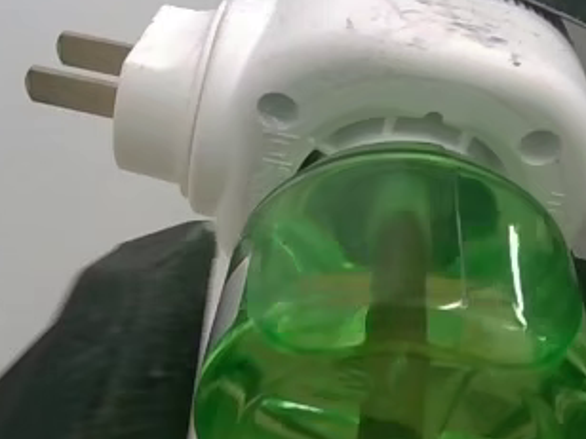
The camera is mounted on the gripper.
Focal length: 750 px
If I'm looking through this camera, how far away is the point at (286, 436)? Reply in plain English.
Answer:
Looks like 3.5 inches.
The point at (575, 124) is how far from the point at (286, 436)? Reply in plain English.
Answer:
Roughly 2.1 inches in a straight line.
Find the distance between the point at (489, 211) and the camera. Reply in plain English.
Answer:
The point at (489, 211) sits about 3.6 inches away.
Depth of the point at (446, 403) from the viewer? Reply in plain English.
Answer:
I'd estimate 3.1 inches.
How far from the camera would you say the point at (86, 390) is? Reply in plain English.
Answer:
It's roughly 2.5 inches from the lens.
Camera distance of the point at (575, 124)? Reply in plain English.
Answer:
The depth is 3.8 inches.
Give the depth of the point at (442, 424) relative to the camera. Reply in plain English.
Answer:
I'd estimate 3.1 inches.
